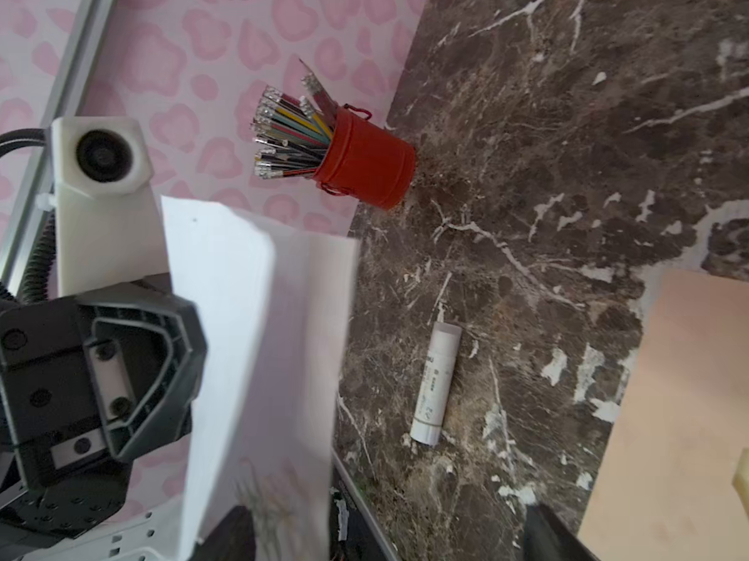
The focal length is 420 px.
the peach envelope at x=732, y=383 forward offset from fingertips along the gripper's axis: 9.7 centimeters
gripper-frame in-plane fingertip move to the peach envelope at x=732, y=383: right 17.5 centimeters / down 6.2 centimeters
